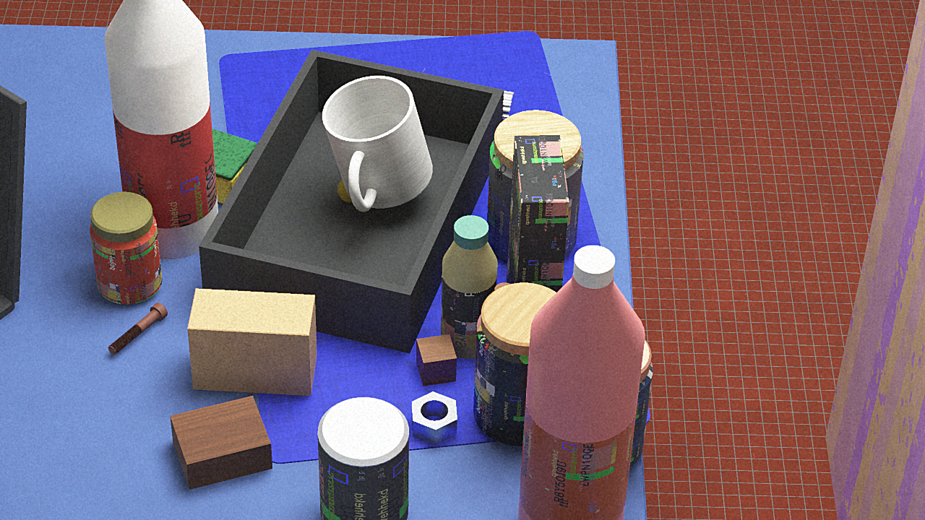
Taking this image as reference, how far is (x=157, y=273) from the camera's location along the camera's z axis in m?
1.95

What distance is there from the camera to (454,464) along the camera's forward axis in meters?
1.83

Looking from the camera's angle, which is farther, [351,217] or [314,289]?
[351,217]

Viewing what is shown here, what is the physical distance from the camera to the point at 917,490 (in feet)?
7.17

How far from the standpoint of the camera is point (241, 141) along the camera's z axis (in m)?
2.06

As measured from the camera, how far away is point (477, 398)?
6.013ft

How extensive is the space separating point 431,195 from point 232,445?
15.34 inches

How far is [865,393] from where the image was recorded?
2468 millimetres

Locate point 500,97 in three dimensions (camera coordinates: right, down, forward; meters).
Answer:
(0.037, -0.159, 2.068)

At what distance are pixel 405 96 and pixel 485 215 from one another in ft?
0.48

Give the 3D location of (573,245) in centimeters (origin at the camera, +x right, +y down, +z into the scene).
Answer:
(10.5, -1.4, 201.1)

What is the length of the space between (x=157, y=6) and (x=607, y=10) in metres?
1.61

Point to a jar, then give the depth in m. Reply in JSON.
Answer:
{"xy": [125, 248], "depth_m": 1.903}

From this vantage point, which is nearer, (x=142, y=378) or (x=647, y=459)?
(x=142, y=378)

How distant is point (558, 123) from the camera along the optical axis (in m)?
1.96

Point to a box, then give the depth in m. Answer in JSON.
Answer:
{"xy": [538, 212], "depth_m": 1.809}

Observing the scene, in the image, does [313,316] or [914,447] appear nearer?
[313,316]

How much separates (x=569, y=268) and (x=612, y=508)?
34.7 centimetres

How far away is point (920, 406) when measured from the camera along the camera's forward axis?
7.162 ft
